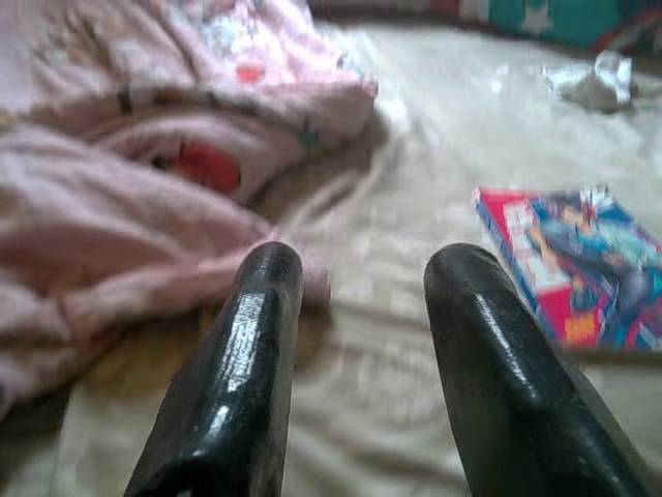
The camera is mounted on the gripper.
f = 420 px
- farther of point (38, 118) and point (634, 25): point (634, 25)
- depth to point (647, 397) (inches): 11
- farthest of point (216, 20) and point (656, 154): point (216, 20)
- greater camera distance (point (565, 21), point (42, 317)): point (565, 21)
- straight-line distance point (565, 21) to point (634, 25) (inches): 5
